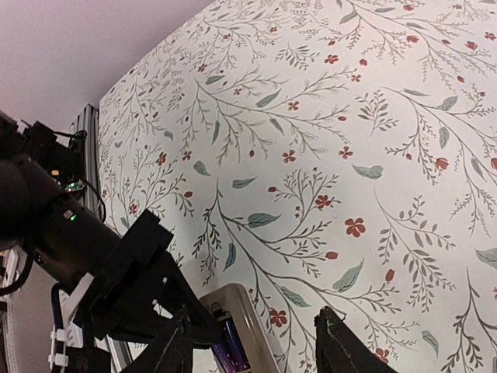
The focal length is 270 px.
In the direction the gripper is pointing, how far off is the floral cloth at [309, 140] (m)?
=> 0.181 metres
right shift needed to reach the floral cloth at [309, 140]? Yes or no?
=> yes
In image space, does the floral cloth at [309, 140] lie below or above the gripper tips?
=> above
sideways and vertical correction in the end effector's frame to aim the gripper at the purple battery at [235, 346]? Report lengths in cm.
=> left: 1.2 centimetres and down: 10.4 centimetres
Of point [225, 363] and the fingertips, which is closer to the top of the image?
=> the fingertips
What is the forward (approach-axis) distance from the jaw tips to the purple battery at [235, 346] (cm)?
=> 4.8 centimetres
